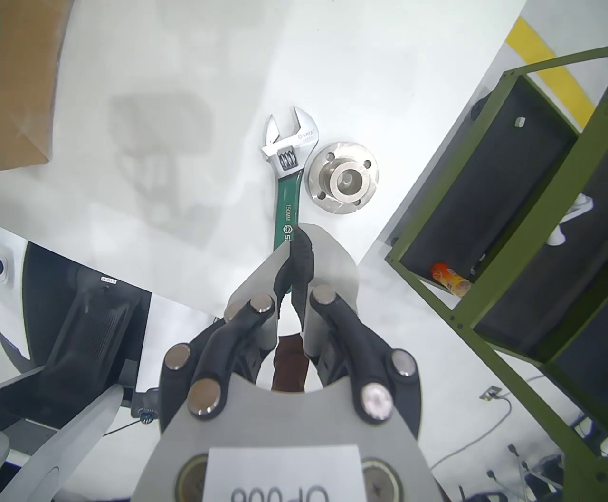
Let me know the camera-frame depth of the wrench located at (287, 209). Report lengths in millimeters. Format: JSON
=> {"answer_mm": 186}
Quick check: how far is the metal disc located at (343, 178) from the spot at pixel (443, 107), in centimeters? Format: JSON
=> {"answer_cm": 9.8}
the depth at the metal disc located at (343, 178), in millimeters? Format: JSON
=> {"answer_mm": 172}
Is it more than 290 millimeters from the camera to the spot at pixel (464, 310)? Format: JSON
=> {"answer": true}
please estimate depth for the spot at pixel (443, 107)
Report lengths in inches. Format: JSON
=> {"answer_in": 6.6}
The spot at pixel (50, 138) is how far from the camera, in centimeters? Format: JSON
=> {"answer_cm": 16.3}
